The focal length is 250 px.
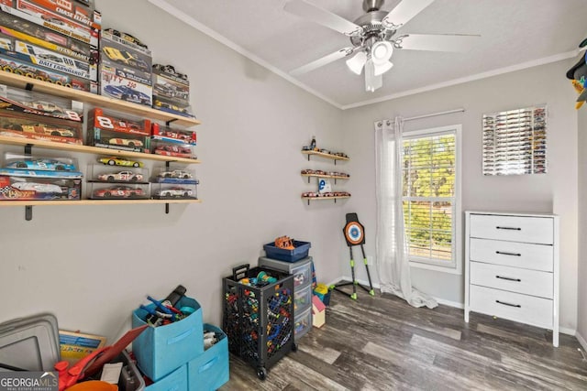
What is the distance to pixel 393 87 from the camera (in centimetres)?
303

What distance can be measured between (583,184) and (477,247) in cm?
96

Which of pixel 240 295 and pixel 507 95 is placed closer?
pixel 240 295

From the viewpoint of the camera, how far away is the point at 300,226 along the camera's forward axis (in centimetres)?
294

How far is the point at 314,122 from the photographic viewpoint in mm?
3164

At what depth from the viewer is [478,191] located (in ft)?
8.98

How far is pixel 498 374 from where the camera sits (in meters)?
1.82

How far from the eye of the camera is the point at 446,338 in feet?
7.45

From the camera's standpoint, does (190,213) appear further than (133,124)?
Yes

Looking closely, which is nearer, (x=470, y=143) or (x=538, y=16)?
(x=538, y=16)

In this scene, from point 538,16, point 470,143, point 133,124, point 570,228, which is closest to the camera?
point 133,124

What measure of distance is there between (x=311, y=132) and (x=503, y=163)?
2.04 metres

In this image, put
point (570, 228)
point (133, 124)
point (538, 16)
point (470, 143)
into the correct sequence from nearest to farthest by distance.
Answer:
point (133, 124) < point (538, 16) < point (570, 228) < point (470, 143)

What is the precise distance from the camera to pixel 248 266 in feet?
7.28

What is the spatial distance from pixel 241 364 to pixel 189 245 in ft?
3.23

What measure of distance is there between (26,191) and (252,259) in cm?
160

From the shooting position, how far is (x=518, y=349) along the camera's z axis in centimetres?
210

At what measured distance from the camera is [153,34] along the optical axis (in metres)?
1.67

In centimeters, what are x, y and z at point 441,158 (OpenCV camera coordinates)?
(172, -43, 297)

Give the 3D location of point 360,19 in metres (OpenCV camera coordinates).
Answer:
(0.40, -1.04, 1.50)

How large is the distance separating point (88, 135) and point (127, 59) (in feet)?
1.56

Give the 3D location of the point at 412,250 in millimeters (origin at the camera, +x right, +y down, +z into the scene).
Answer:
(1487, 689, 3193)

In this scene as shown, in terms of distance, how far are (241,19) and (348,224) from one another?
2.50 m
